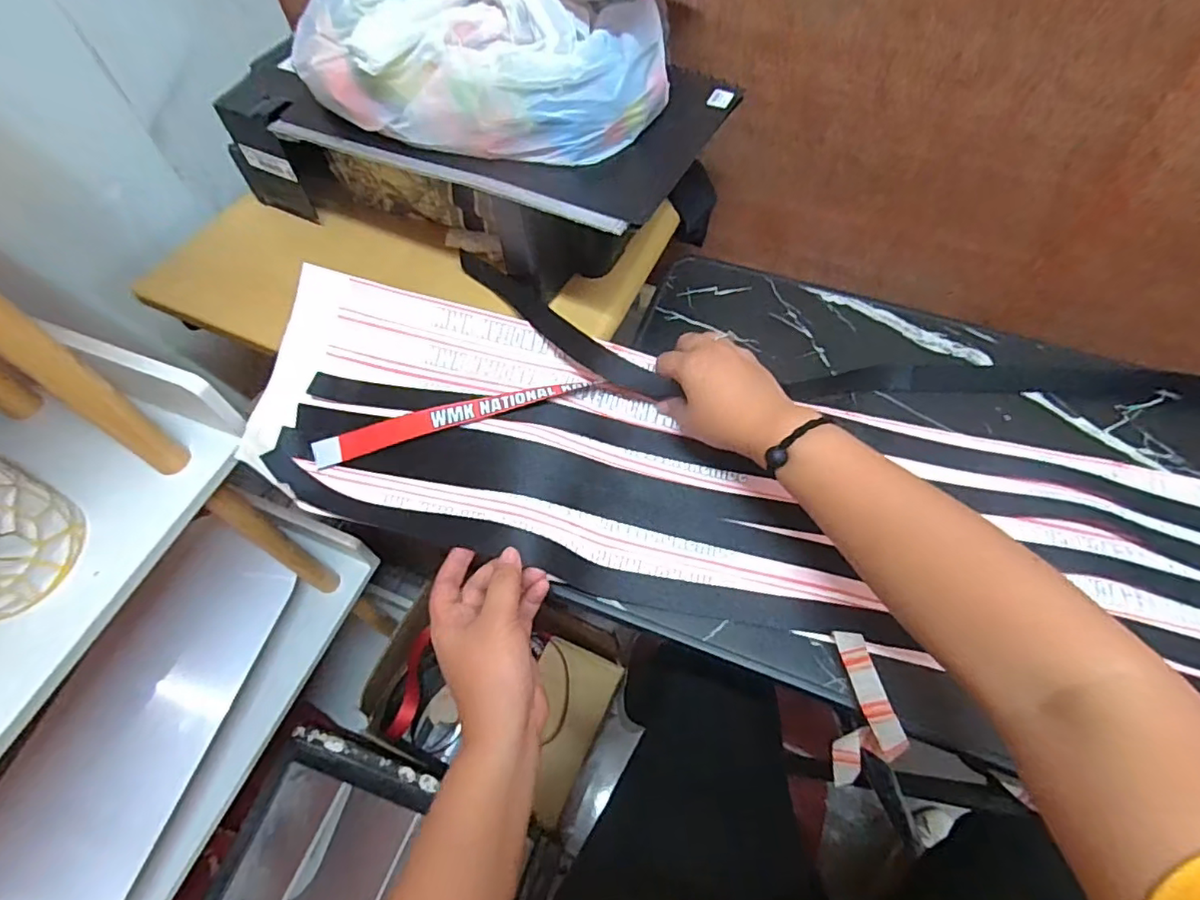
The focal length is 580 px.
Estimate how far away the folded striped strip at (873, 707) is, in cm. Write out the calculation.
Edges: (850, 632), (849, 786)
True span ≈ 10.6 cm
Apparent span = sqrt((850 - 849)^2 + (786 - 632)^2) = 154 px
Distance = focal length * true span / apparent span = 580 * 10.6 / 154 = 39.9 cm
